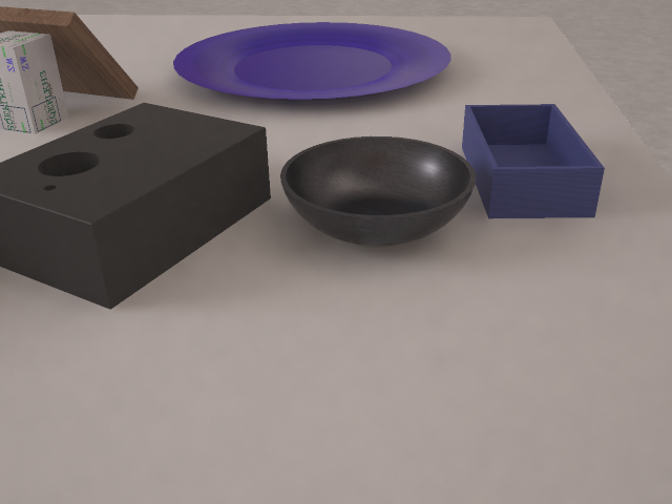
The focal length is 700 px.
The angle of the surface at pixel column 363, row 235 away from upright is 33°.
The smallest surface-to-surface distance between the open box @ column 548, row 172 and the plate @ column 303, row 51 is 9.5 centimetres.
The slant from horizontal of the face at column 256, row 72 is 0°.
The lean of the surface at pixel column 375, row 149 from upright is 20°.
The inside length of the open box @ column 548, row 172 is 10.0 centimetres.
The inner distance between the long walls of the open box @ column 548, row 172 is 5.5 centimetres.
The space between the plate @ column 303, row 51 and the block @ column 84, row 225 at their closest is 11.6 centimetres.
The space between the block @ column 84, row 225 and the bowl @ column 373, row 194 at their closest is 1.9 centimetres.
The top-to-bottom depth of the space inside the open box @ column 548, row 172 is 2.8 centimetres.
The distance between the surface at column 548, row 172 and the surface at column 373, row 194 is 10.2 centimetres.
